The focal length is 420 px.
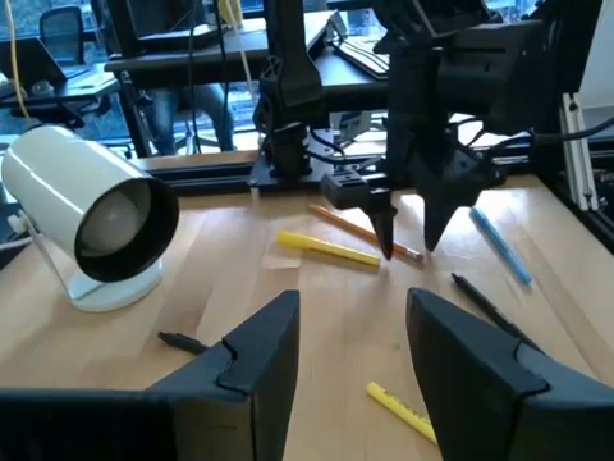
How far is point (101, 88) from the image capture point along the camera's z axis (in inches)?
67.97

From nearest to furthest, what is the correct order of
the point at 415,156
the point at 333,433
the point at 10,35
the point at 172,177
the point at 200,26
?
1. the point at 333,433
2. the point at 415,156
3. the point at 172,177
4. the point at 200,26
5. the point at 10,35

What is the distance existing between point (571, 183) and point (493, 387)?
1.848ft

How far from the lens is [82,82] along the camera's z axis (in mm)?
1849

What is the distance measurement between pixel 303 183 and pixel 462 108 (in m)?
0.30

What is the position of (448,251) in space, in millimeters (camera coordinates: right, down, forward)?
(158, 24, 466)

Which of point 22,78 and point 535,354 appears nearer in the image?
point 535,354

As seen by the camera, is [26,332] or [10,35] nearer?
[26,332]

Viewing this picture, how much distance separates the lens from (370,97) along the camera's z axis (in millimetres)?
823

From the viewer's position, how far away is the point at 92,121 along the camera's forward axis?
2624 millimetres

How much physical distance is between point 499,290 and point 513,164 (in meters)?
0.27

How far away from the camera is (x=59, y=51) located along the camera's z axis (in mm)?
2490

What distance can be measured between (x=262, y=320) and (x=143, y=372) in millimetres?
325

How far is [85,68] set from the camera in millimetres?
2101

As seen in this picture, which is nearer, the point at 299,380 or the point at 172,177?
the point at 299,380

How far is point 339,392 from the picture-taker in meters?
0.33

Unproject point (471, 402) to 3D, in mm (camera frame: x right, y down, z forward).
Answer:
(28, 29, 69)

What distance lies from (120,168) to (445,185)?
28.9cm

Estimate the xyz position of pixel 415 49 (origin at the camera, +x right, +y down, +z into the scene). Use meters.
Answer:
(0.090, -0.151, 0.347)

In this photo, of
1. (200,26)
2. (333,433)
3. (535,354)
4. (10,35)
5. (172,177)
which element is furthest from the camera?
(10,35)

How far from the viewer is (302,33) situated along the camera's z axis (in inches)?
20.52

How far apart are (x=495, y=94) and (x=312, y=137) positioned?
16.06 inches

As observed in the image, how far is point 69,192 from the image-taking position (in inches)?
14.24
